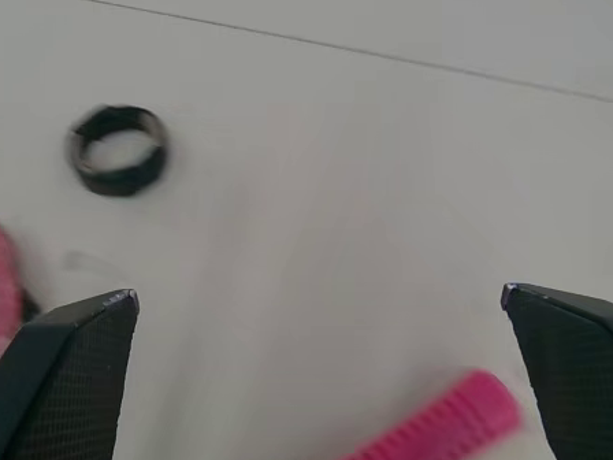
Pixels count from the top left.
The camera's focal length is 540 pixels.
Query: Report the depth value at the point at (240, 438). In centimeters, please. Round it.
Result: 17 centimeters.
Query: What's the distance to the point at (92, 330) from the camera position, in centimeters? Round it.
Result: 7 centimeters.
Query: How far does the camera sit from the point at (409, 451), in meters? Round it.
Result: 0.16 meters.
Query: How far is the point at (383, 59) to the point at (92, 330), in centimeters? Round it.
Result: 23 centimeters.
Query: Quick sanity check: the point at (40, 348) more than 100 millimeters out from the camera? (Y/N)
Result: N.
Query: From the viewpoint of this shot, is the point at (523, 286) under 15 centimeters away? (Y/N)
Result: Y.
